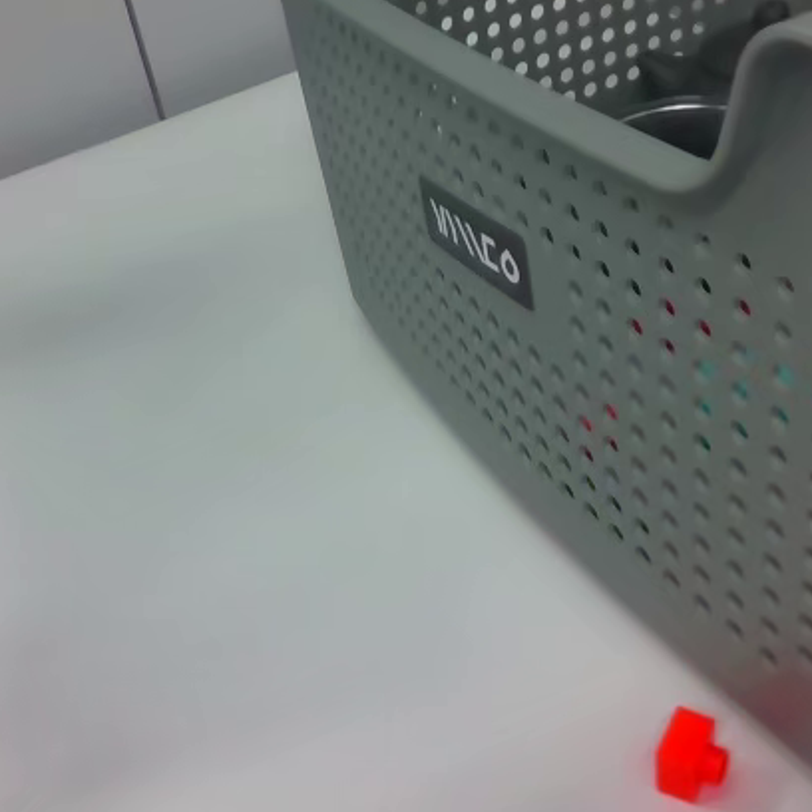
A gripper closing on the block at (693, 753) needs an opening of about 16 millimetres.
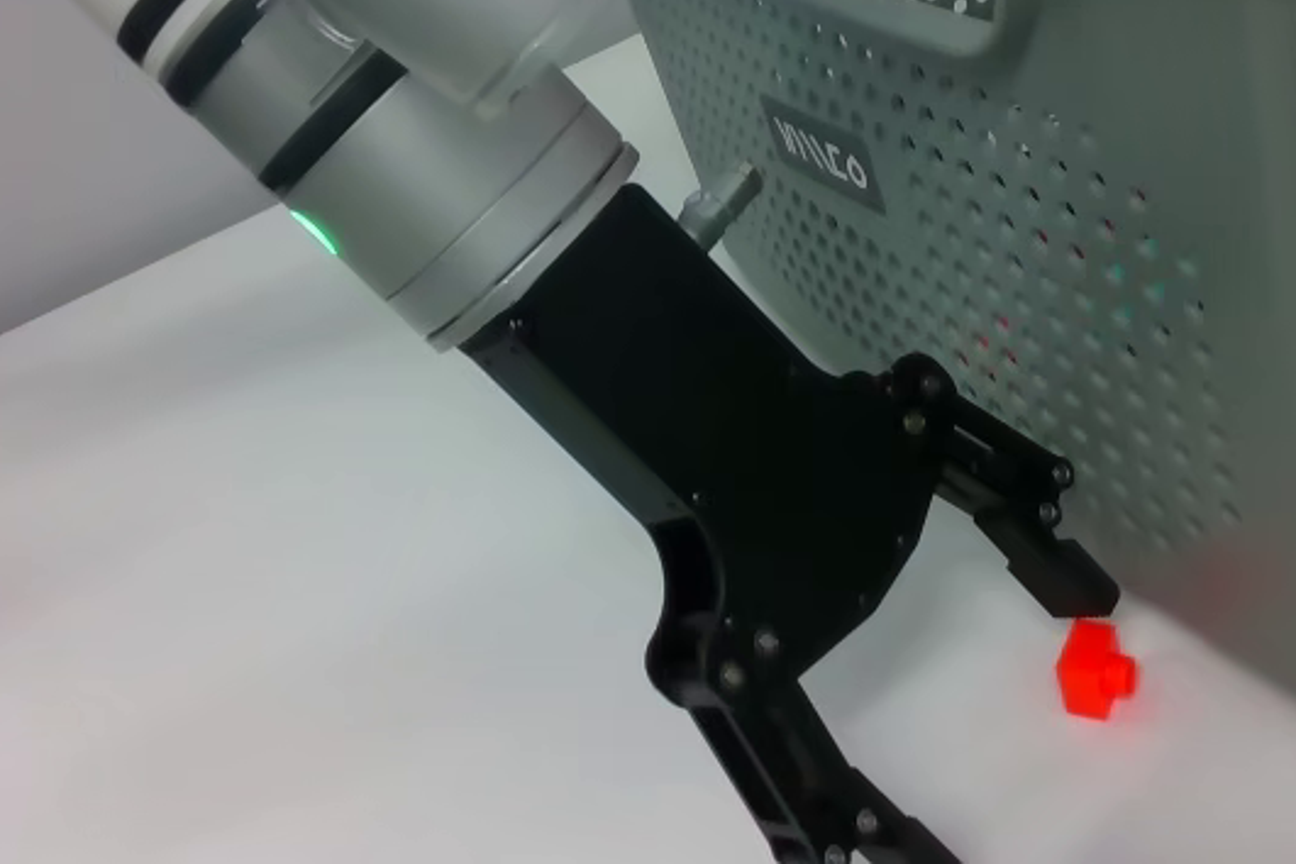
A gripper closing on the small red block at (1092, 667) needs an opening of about 17 millimetres.
